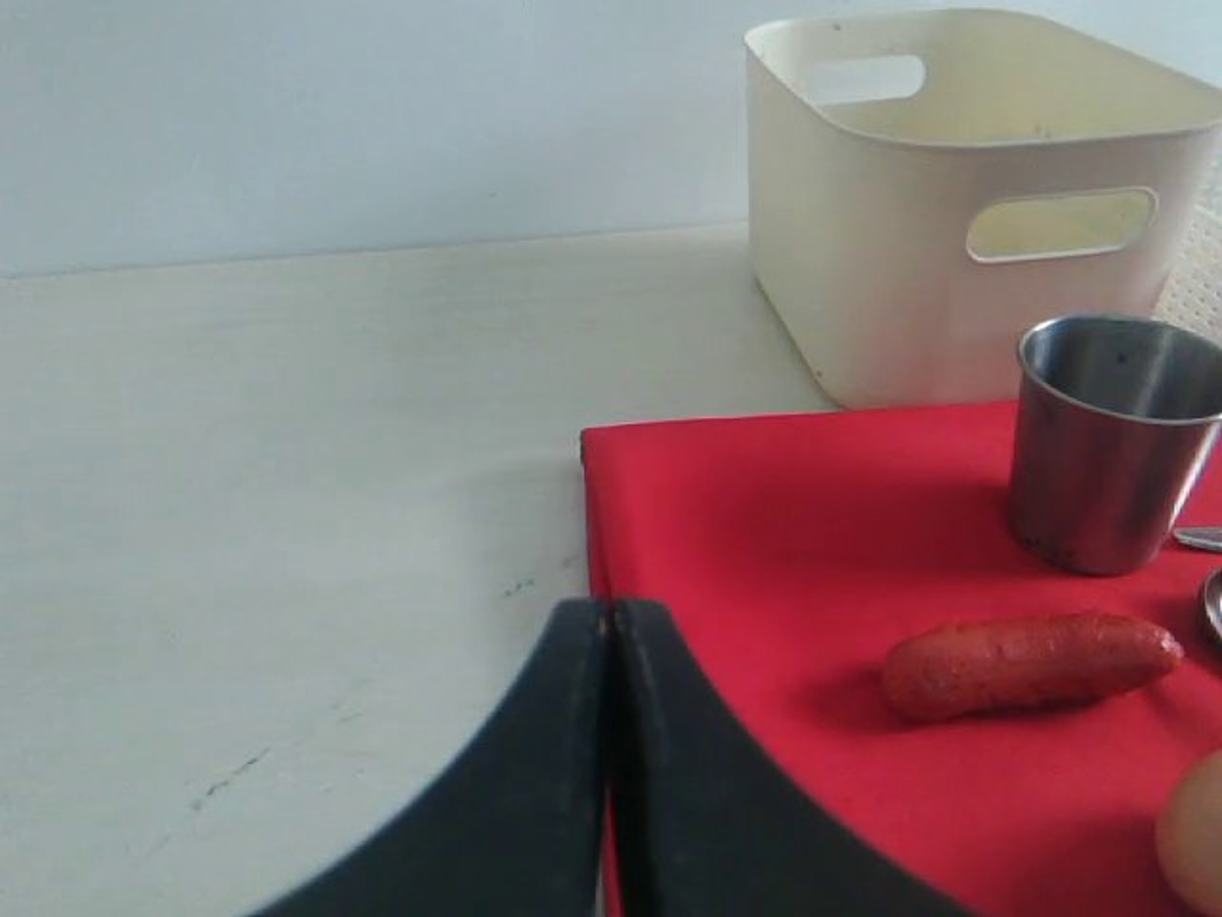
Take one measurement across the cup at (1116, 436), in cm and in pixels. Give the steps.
Actual span ≈ 10.3 cm
Edges: (1108, 574), (1124, 317)
Span in pixels = √((1124 - 1108)² + (574 - 317)²) = 257 px
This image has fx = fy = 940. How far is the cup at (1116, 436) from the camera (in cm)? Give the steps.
Depth = focal length · actual span / span in pixels = 940 · 10.3 / 257 = 37.7 cm
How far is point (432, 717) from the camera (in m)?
0.339
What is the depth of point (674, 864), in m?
0.064
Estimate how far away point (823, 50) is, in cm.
58.0
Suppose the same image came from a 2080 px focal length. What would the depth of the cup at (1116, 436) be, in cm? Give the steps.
Depth = focal length · actual span / span in pixels = 2080 · 10.3 / 257 = 83.4 cm
